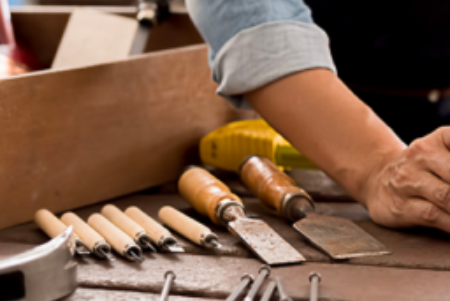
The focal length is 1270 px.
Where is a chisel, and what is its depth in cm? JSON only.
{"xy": [304, 212], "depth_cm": 101.2}
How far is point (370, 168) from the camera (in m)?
1.015
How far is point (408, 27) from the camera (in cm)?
133.3
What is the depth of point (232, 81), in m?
1.045
